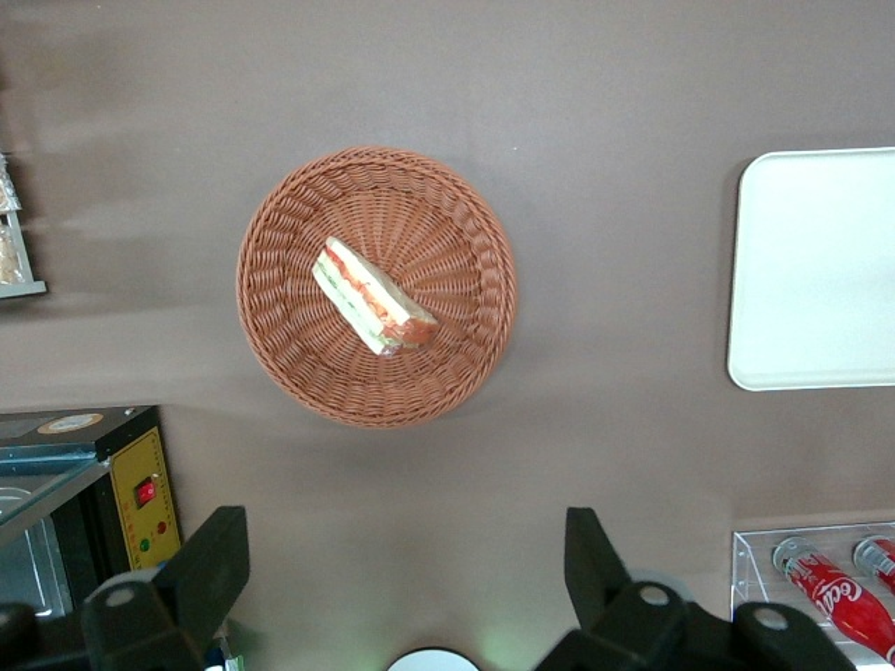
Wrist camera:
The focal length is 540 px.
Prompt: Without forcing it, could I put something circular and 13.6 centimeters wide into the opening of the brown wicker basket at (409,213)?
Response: yes

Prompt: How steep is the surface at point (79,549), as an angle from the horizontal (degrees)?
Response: 2

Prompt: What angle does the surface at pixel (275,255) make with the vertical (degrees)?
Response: 36

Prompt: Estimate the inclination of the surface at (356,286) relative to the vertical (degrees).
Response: 51

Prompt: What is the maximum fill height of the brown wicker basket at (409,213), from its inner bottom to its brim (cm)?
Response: 4.2

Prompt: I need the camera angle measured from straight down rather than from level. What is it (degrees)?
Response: 12

